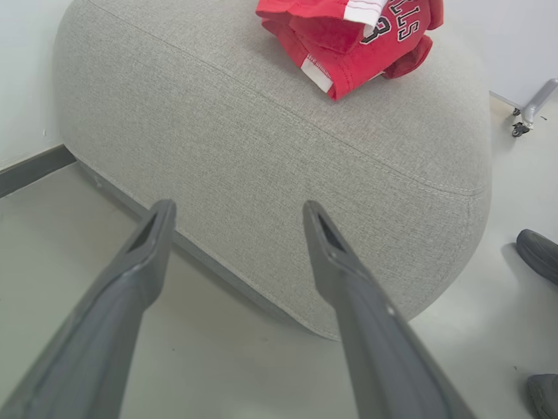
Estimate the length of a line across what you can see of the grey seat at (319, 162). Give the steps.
Physical size ~ 52.4 cm
Edges: (53, 75), (487, 218)
Size in pixels = sqrt((487 - 53)**2 + (218 - 75)**2) = 457 px
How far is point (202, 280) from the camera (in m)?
0.51
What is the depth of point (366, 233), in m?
0.29
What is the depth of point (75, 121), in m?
0.43
